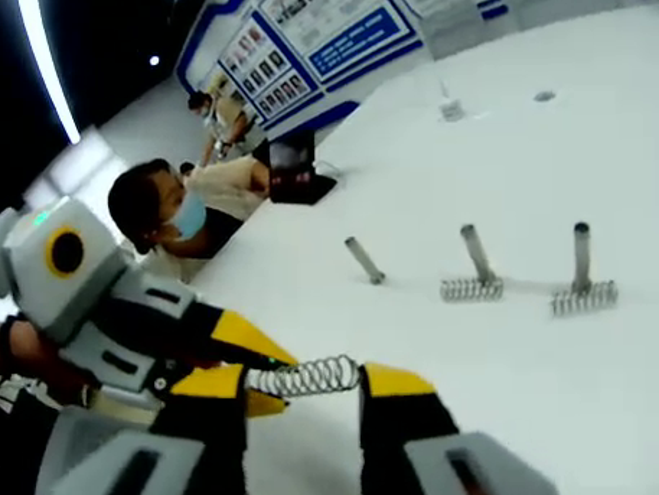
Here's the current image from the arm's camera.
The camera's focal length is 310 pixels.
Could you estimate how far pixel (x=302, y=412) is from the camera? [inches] The depth is 9.2 inches.
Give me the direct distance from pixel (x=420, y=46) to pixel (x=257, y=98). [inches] Around 87.1 inches.
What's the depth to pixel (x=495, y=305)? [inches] Pixel (x=495, y=305) sits about 8.0 inches away.
